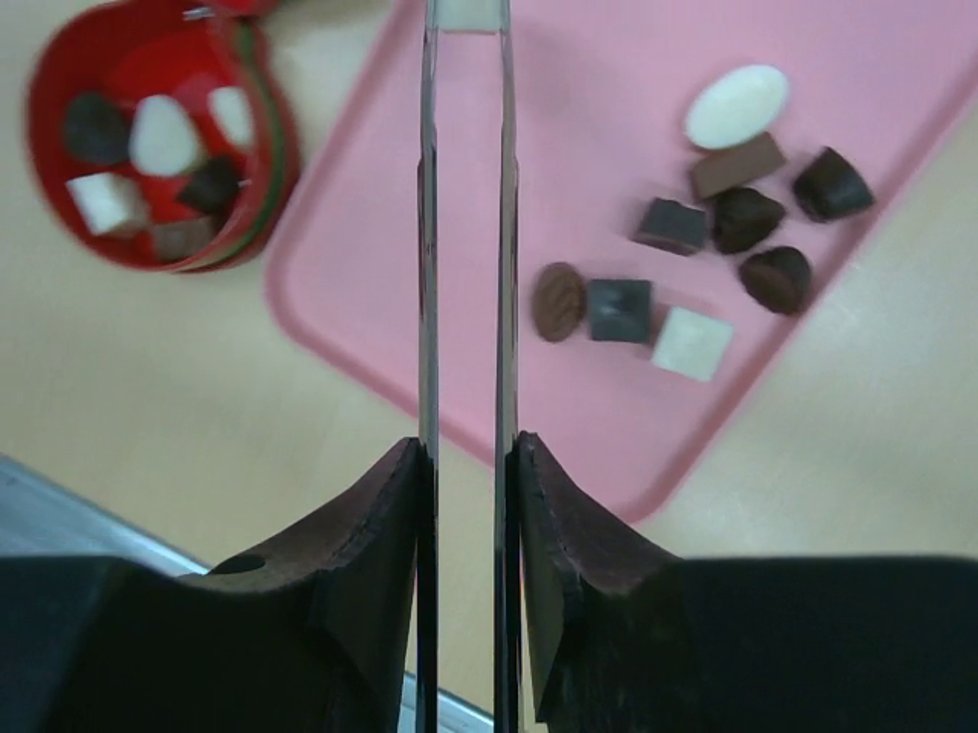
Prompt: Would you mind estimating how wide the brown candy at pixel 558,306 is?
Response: 2.3 centimetres

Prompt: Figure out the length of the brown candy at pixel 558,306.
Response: 3.4 centimetres

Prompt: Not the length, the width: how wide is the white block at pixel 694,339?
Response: 2.7 centimetres

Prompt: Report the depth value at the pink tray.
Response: 23.9 centimetres

